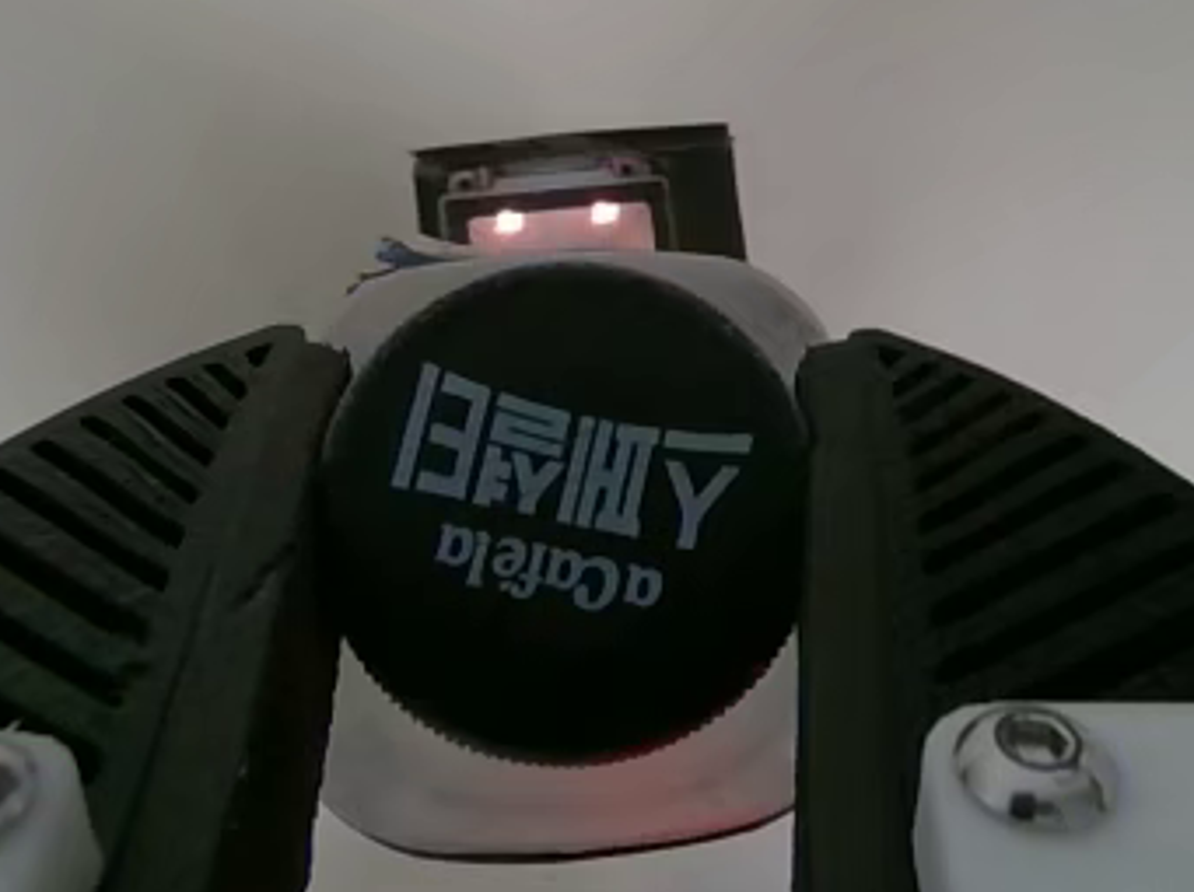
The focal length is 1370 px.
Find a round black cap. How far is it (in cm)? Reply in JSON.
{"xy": [565, 452], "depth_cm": 10.8}
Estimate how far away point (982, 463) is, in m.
0.10
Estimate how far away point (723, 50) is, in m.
0.31
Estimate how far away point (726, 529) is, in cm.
10.8
